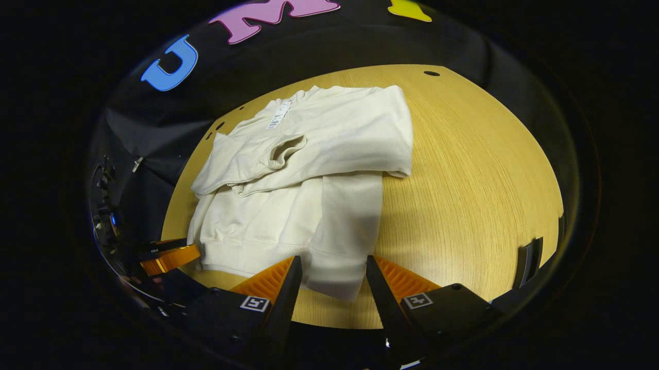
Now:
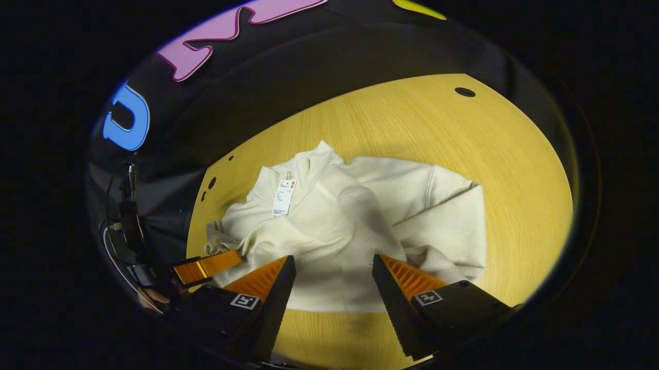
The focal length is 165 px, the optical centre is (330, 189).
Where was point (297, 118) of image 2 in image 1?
[300, 80]
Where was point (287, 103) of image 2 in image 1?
[297, 67]
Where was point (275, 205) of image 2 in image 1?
[276, 114]
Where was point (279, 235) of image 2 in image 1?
[274, 125]
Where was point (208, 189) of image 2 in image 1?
[215, 130]
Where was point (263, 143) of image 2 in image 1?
[272, 93]
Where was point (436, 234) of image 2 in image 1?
[370, 104]
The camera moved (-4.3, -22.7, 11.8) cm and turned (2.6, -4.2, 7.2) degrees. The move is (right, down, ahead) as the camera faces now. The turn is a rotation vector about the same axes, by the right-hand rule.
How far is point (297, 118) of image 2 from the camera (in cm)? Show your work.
In image 1: (300, 80)
Lens distortion: too large to triangulate
Depth by eye: about 44.0 cm
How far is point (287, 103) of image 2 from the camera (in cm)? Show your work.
In image 1: (297, 67)
Lens distortion: too large to triangulate
Depth by eye: about 36.3 cm
